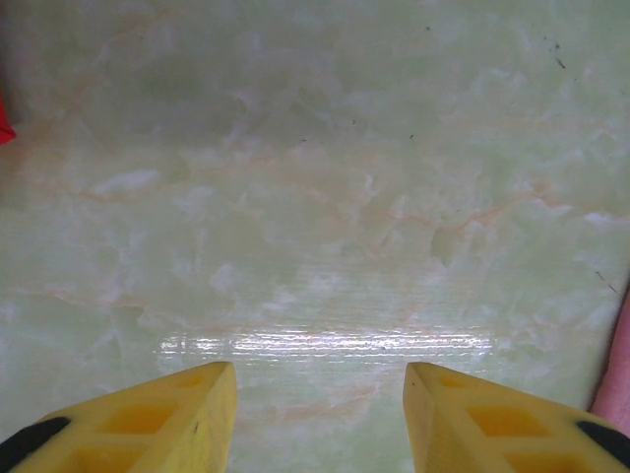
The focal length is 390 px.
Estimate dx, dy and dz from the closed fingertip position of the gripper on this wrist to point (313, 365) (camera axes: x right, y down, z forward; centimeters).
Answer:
(-0.2, 3.7, 10.6)

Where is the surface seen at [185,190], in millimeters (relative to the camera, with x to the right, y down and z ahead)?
(-59, -21, 177)

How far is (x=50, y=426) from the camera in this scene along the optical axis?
0.205 feet

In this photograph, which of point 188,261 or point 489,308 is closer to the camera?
point 188,261

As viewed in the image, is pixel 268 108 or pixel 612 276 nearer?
pixel 268 108

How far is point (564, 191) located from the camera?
0.195 metres

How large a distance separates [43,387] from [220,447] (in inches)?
6.34

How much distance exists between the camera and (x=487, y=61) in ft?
0.584

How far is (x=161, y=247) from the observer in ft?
0.596

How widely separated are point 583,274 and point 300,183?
159mm

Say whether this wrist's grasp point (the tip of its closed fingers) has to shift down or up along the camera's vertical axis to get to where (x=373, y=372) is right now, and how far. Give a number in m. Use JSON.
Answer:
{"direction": "down", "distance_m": 0.043}

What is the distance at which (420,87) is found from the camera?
6.99 inches

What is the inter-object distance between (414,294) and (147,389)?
150 millimetres

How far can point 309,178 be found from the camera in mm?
181

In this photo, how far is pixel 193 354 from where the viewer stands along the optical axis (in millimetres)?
194

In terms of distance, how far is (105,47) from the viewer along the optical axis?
0.531 feet

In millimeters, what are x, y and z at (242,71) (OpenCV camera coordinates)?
(-32, -72, 169)

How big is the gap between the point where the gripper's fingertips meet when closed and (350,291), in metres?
0.101

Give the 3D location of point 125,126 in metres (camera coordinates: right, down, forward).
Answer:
(-0.083, -0.048, 0.169)

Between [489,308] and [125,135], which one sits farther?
[489,308]

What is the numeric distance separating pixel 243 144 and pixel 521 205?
14.0 centimetres

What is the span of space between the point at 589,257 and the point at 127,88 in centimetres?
24.2

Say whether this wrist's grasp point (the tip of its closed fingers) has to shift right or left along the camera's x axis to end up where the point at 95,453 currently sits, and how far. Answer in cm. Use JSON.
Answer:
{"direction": "left", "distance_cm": 3.4}

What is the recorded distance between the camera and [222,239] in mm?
184

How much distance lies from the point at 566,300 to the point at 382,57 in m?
0.160
